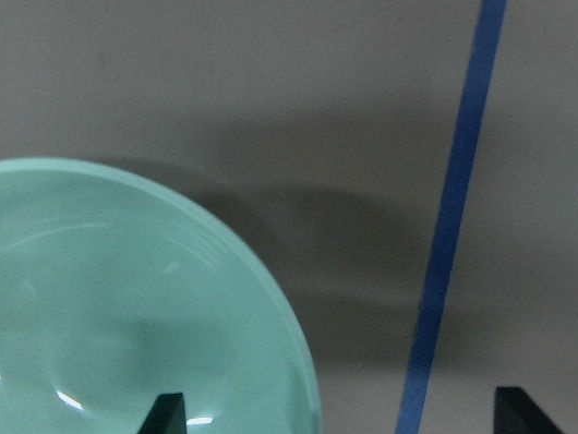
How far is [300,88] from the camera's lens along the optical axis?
194 mm

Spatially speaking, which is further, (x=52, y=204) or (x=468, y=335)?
(x=468, y=335)

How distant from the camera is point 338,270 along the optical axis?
0.20 m

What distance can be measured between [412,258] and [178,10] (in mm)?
131

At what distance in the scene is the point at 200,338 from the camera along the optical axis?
19.9cm

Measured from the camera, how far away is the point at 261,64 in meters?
0.19

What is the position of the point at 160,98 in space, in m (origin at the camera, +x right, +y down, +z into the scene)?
(-0.049, -0.046, 0.196)

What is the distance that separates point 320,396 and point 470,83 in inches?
5.41

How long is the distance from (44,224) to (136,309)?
0.05 metres

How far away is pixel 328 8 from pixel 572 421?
7.54 inches

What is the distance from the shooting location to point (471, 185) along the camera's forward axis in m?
0.20

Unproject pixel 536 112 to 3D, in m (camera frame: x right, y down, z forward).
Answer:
(0.094, -0.040, 0.191)

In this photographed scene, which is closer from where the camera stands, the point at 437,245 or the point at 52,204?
the point at 52,204

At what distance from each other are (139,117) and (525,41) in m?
0.15

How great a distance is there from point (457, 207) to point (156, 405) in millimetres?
130

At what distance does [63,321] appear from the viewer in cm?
19.8

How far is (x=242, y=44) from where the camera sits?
0.19 m

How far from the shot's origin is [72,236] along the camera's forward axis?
18.8 cm

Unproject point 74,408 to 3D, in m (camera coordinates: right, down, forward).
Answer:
(-0.084, 0.075, 0.199)

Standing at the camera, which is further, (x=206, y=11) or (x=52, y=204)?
(x=206, y=11)

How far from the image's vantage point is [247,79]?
19.4 centimetres
